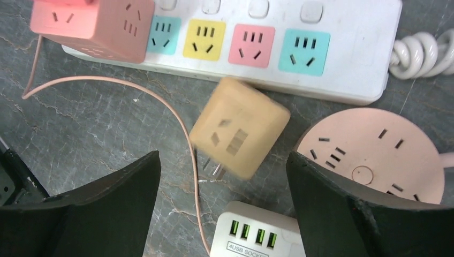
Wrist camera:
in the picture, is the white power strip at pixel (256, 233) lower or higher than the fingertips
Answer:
lower
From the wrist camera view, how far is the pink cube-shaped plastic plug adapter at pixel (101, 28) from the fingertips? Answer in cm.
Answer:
12 cm
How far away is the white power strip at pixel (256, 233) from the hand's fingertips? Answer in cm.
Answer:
8 cm
